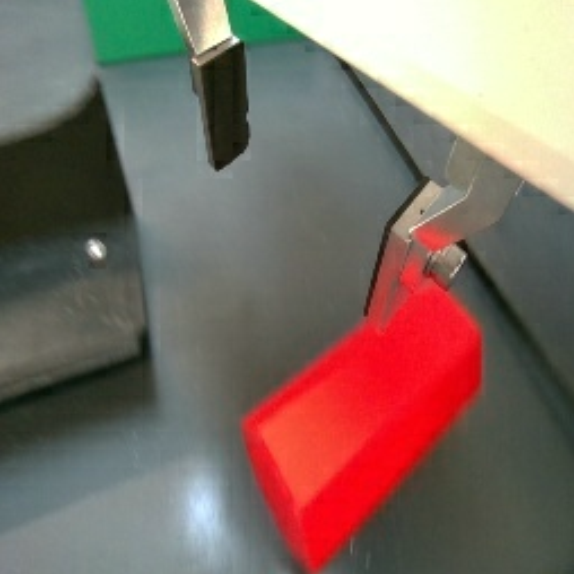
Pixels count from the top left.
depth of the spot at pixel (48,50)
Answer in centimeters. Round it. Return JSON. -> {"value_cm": 33}
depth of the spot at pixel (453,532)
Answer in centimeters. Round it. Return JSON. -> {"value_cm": 16}
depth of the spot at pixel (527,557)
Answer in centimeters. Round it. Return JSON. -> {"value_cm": 15}
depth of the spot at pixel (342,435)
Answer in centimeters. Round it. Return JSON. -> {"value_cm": 13}
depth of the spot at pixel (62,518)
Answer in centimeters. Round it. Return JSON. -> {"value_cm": 15}
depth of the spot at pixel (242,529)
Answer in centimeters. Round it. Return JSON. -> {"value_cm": 15}
